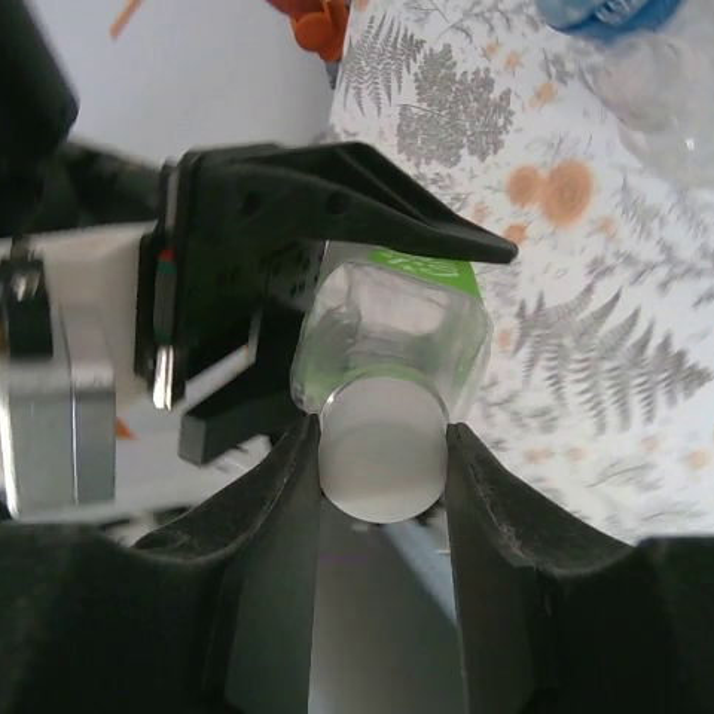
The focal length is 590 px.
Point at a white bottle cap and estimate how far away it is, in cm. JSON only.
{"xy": [383, 454], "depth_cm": 13.9}
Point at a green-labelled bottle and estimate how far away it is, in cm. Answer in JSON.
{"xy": [408, 320], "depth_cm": 17.4}
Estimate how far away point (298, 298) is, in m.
0.25
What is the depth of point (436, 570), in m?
0.56
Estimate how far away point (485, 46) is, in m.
0.47
